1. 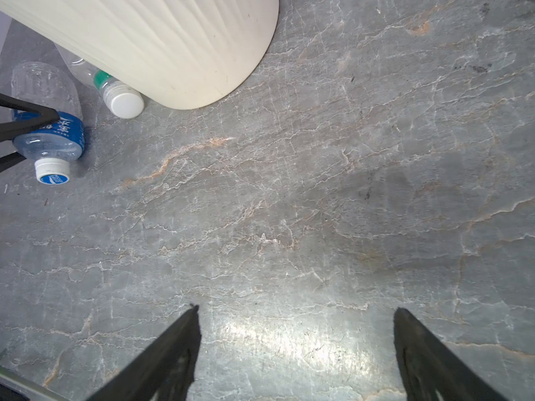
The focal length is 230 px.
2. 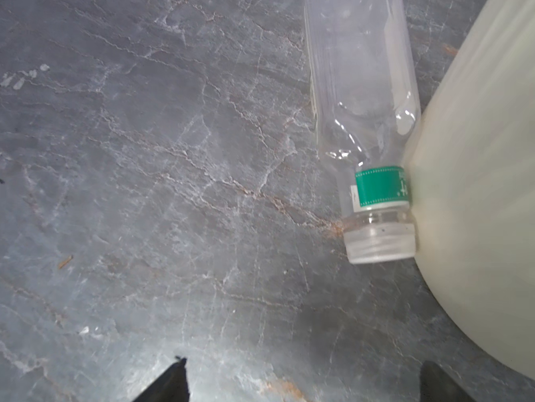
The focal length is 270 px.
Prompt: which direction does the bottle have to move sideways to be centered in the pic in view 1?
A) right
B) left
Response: A

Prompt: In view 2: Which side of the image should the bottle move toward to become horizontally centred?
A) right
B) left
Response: B

